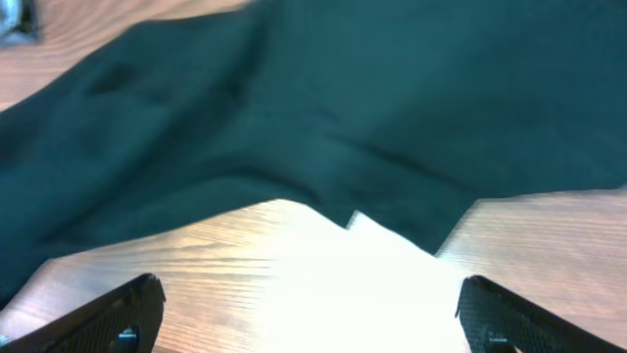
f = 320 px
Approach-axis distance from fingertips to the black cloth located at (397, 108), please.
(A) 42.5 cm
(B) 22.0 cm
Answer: B
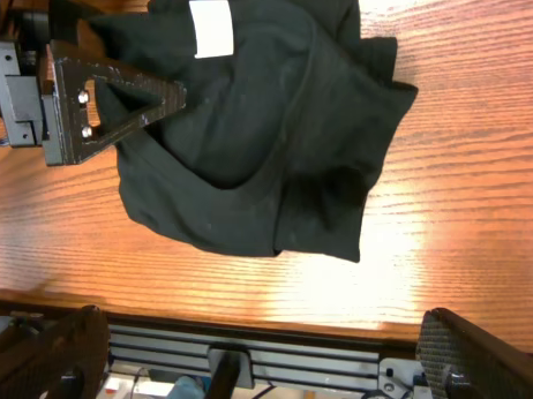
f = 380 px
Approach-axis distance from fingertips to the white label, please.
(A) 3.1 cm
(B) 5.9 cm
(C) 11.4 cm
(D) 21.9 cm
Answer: D
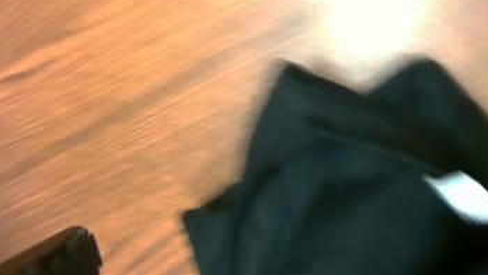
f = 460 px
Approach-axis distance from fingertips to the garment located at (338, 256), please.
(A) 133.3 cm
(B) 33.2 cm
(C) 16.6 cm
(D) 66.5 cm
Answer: C
